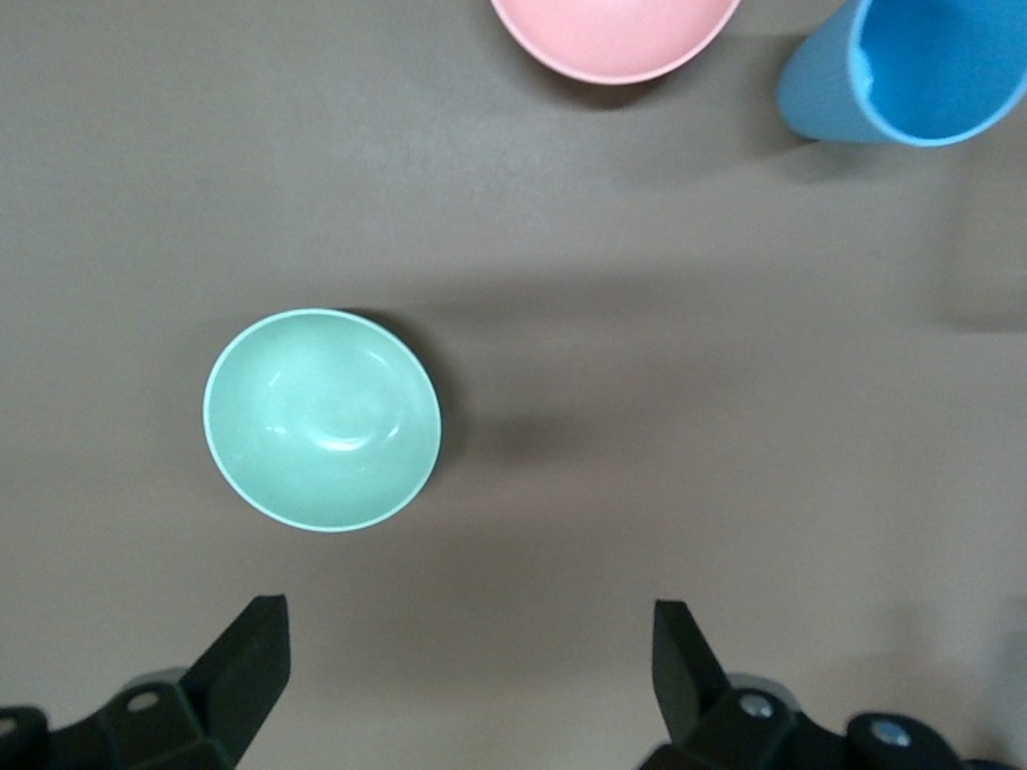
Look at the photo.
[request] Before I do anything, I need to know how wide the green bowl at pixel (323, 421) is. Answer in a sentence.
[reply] From the image, the width of the green bowl at pixel (323, 421) is estimated at 13.5 centimeters.
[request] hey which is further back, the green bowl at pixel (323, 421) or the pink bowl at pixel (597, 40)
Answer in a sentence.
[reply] Of the two, the green bowl at pixel (323, 421) and the pink bowl at pixel (597, 40), the farther is the green bowl.
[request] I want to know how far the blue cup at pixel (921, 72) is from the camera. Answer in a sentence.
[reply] The range from the camera to the blue cup at pixel (921, 72) is 32.1 centimeters.
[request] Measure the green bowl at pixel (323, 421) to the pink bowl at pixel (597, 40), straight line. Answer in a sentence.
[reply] The green bowl at pixel (323, 421) and the pink bowl at pixel (597, 40) sit about 27.8 centimeters from each other.
